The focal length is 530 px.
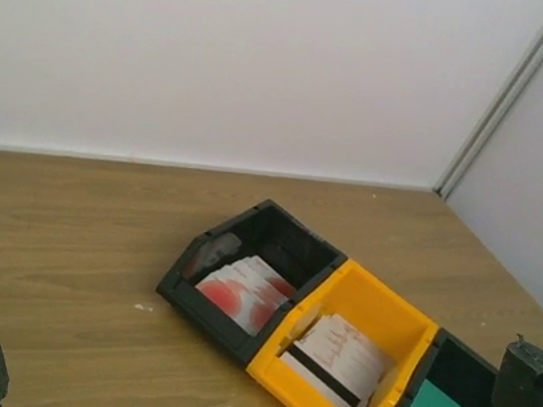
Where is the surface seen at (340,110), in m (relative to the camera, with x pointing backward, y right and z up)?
(-0.847, 0.111, 0.151)

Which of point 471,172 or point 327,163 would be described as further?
point 471,172

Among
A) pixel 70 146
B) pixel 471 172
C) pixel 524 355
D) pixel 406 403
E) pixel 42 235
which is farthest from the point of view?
pixel 471 172

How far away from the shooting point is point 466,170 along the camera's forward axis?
3.406 ft

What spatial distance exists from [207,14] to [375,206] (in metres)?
0.43

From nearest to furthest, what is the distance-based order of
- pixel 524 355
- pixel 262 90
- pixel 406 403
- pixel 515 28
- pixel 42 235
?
pixel 524 355 → pixel 406 403 → pixel 42 235 → pixel 262 90 → pixel 515 28

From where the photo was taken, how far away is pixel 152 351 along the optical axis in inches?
19.59

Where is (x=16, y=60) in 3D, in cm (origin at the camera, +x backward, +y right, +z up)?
(-60.1, -30.4, 17.0)

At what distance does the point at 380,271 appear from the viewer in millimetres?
751

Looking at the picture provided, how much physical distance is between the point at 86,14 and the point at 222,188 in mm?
297

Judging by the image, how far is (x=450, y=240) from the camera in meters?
0.90

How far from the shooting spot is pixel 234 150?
81.5 centimetres

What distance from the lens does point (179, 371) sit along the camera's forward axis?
0.49 meters

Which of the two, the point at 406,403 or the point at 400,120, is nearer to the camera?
the point at 406,403

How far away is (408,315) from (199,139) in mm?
391

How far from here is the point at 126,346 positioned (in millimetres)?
489

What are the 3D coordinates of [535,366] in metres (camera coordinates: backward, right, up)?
(-0.084, 0.041, -0.025)

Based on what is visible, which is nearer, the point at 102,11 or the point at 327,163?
the point at 102,11

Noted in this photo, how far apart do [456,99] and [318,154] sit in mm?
271

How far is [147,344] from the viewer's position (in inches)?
19.70

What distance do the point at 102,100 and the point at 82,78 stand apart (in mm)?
41

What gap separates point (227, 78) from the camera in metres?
0.73

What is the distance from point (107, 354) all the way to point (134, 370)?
0.03m
